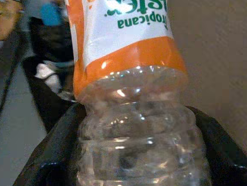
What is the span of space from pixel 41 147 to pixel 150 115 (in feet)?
0.140

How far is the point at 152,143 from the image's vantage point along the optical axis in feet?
0.208

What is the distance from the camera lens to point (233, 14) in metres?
0.286

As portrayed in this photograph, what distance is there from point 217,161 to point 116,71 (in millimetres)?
50

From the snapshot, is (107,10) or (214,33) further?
(214,33)

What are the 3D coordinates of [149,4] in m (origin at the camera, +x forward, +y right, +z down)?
(0.071, 0.011, -0.036)

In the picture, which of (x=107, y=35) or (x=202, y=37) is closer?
(x=107, y=35)

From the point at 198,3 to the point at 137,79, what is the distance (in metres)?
0.374

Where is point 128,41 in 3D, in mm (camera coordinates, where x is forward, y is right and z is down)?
(67, 2, -20)

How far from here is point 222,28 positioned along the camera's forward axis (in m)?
0.309

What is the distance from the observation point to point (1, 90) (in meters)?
0.808

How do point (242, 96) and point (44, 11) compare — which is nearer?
point (242, 96)

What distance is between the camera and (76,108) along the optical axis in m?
0.075

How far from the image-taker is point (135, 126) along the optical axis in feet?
0.214

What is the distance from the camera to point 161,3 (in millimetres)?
73

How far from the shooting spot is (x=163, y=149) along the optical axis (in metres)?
0.063
